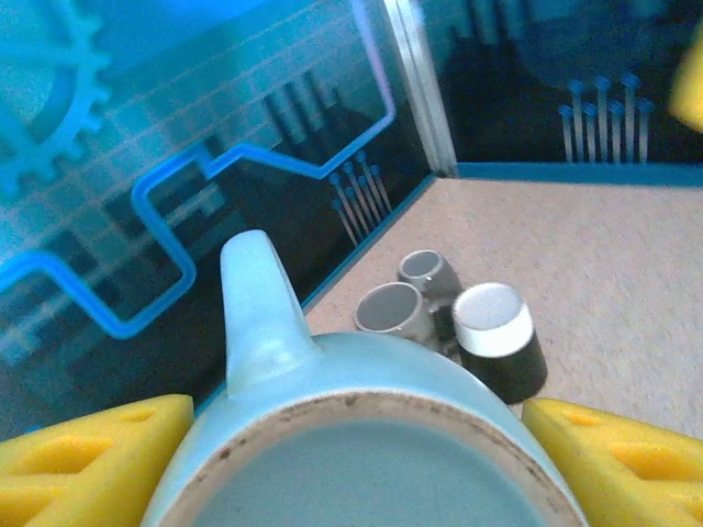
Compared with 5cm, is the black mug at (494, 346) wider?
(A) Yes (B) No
(A)
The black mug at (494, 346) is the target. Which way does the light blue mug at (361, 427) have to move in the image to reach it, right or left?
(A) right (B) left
(A)
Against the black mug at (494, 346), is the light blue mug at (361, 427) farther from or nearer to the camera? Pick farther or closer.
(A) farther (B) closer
(B)
